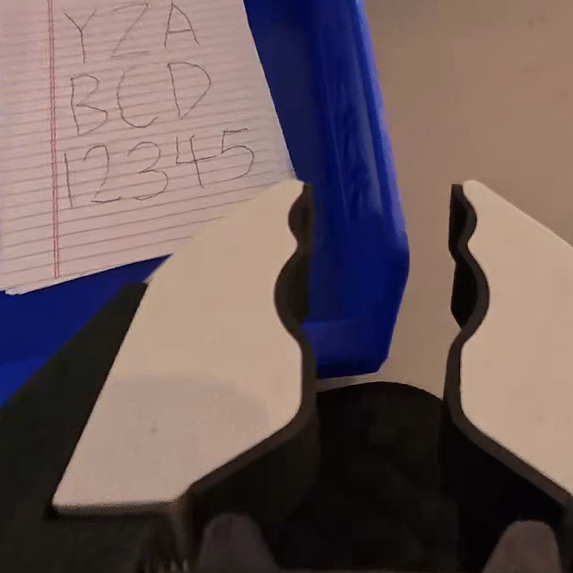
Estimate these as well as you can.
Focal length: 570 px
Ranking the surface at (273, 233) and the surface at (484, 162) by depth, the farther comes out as the surface at (484, 162).
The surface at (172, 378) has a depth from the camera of 8 centimeters.
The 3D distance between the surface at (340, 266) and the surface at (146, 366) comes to 17 centimeters.
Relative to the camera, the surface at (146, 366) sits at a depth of 8 centimeters.
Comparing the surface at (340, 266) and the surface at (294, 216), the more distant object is the surface at (340, 266).
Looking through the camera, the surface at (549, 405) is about 7 centimeters away.
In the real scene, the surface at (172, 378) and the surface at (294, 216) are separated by 4 centimeters, point to point.
